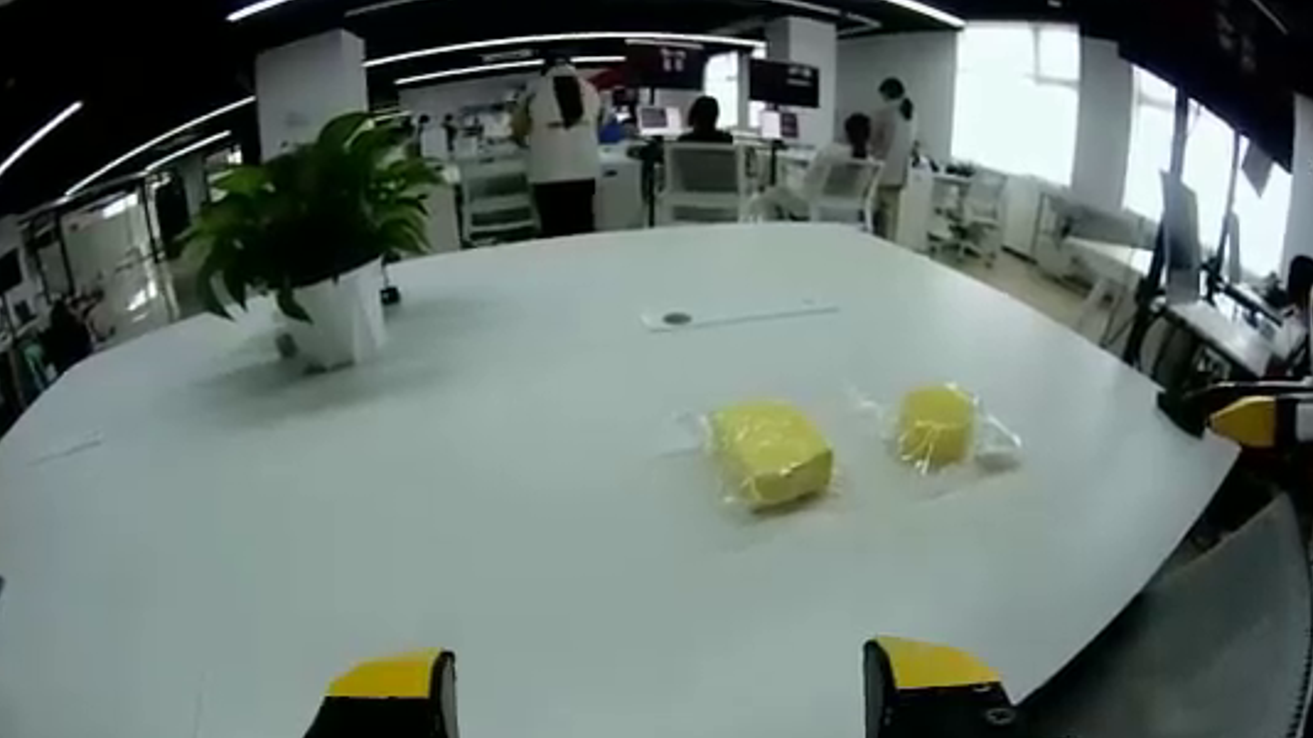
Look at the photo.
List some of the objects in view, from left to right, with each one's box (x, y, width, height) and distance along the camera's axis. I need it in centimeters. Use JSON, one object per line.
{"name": "green potted plant", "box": [184, 113, 256, 256], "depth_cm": 48.5}
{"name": "white office chair", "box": [460, 157, 78, 87], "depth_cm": 302.5}
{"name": "computer monitor", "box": [625, 44, 83, 47], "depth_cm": 309.4}
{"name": "computer monitor", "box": [637, 106, 44, 32], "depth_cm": 328.2}
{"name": "white office chair", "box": [656, 143, 94, 83], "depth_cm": 265.9}
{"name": "yellow wrapped package", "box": [711, 401, 123, 108], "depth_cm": 38.5}
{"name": "computer monitor", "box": [747, 59, 72, 49], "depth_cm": 326.3}
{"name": "white office chair", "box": [804, 157, 79, 72], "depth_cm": 295.9}
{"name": "yellow wrapped package", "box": [895, 386, 81, 84], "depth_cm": 41.6}
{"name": "white office chair", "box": [925, 172, 49, 89], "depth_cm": 414.2}
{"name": "white office chair", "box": [956, 170, 52, 96], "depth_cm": 394.3}

